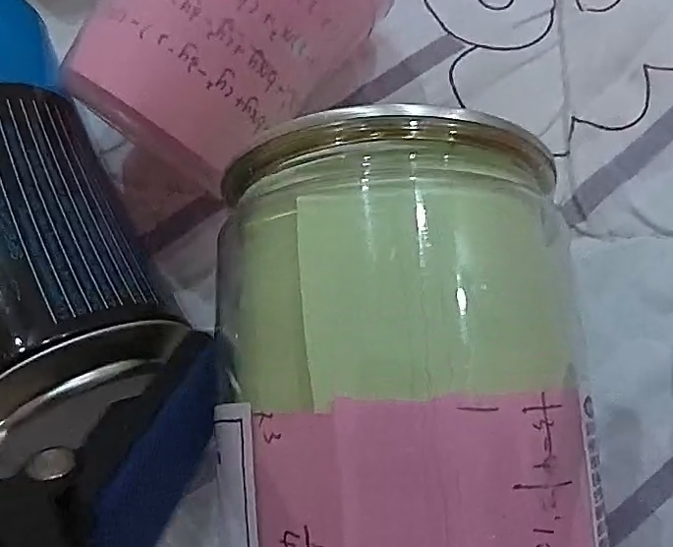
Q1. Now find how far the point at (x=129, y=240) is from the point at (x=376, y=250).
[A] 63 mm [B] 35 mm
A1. A

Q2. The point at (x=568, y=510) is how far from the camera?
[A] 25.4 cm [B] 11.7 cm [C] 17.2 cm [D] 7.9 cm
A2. D

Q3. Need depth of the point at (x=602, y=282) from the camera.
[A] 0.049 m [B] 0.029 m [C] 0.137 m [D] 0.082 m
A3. C

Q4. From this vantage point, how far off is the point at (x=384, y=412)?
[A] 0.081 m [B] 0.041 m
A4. A

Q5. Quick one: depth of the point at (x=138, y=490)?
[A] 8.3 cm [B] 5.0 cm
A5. A

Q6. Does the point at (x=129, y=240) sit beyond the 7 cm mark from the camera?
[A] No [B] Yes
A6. B

